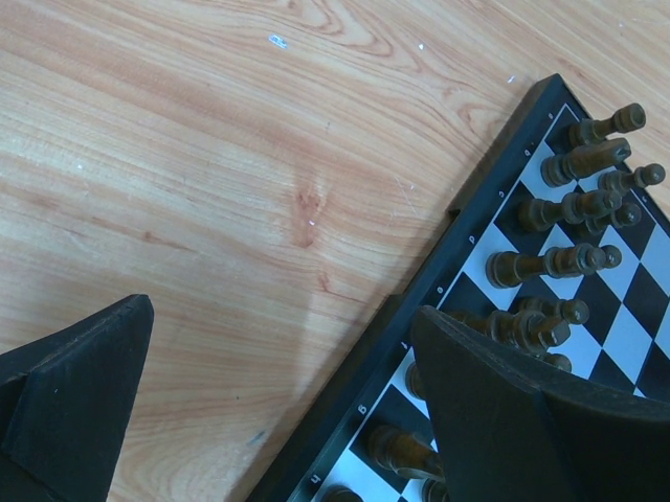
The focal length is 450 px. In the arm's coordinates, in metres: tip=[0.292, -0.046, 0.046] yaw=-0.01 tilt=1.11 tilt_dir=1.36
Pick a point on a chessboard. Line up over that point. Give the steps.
Chessboard: at (642, 345)
Where the gripper would land: (246, 317)
Error right in the image ≈ 0.224 m
Error up in the image ≈ -0.009 m
Image right, in the arm's axes = (cos(yaw), sin(yaw)) = (cos(-0.01), sin(-0.01)) = (1.000, -0.010)
Image up, in the arm's axes = (-sin(yaw), cos(yaw)) = (0.010, 1.000)
Move = error right × image right + error up × image up = 0.224 × (1.000, -0.010) + (-0.009) × (0.010, 1.000) = (0.224, -0.011) m
Goal = tip + move = (0.292, -0.046) + (0.224, -0.011) = (0.516, -0.057) m
Distance to move = √(0.224² + (-0.011)²) = 0.224 m
Already lined up (within 0.02 m)? 0.224 ≥ 0.02, so no
